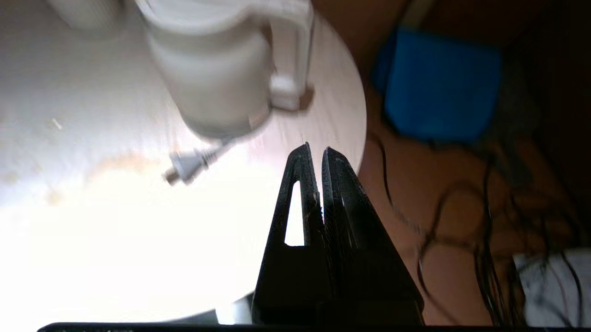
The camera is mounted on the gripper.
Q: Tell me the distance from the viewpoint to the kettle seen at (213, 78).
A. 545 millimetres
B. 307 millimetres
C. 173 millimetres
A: B.
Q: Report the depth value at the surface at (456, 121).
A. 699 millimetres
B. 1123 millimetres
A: A.
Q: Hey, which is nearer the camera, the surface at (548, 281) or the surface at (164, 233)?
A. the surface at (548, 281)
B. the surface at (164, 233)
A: B.
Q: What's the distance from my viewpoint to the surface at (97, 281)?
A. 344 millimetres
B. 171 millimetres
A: A.
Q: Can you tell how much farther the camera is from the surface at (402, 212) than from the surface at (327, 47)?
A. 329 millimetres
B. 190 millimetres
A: B.
